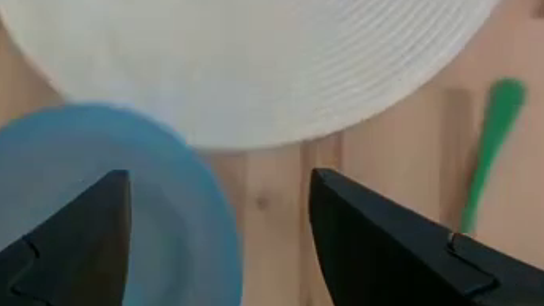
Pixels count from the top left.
Operator: Relative to the camera, is point (73,290) nearer than point (211,248)?
Robot: yes
Operator: Relative to the camera, is point (35,61) nearer than point (99,206)?
Robot: no
Operator: the depth at point (10,154)?
Robot: 324 mm
